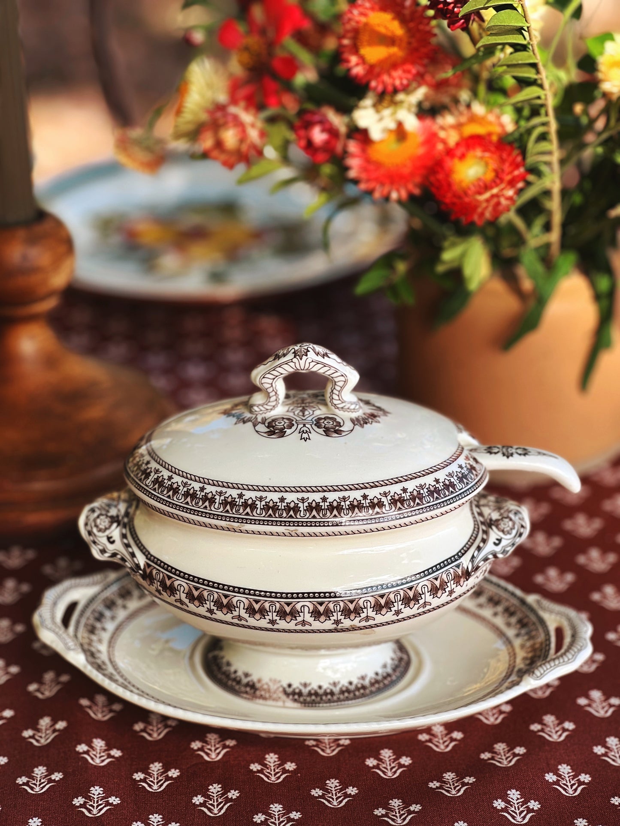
Input: How wide does the covered tureen at 311,530 measure? No need to be exact. Answer in a sentence.
Output: Measured across, the covered tureen at 311,530 comes to 0.20 metres.
Input: How far away from the viewer does the covered tureen at 311,530 sit? No need to be exact. Answer in a sentence.
Output: The covered tureen at 311,530 appears at a camera distance of 0.56 metres.
Input: How much length does the lid finial handle at 305,364 have? No need to be exact. Answer in a sentence.
Output: The physical length of the lid finial handle at 305,364 comes to roughly 0.04 metres.
Input: How far into the scene is the blurred plate at 207,233, counting from the camera? No need to be exact. Answer in a sentence.
Output: The depth of the blurred plate at 207,233 is 1.10 metres.
Input: Please estimate the real-world length of the tureen lid at 304,458, taking its longest visible dimension. No need to be exact. Answer in a sentence.
Output: The estimated length of the tureen lid at 304,458 is 0.14 metres.
Input: Determine the length of the pedestal foot of tureen at 306,672. No need to be exact. Answer in a sentence.
Output: End to end, the pedestal foot of tureen at 306,672 spans about 0.09 metres.
Input: How much distance separates the camera from the tureen lid at 304,458? No need to be exact. Answer in a sentence.
Output: The tureen lid at 304,458 has a depth from the camera of 0.58 metres.
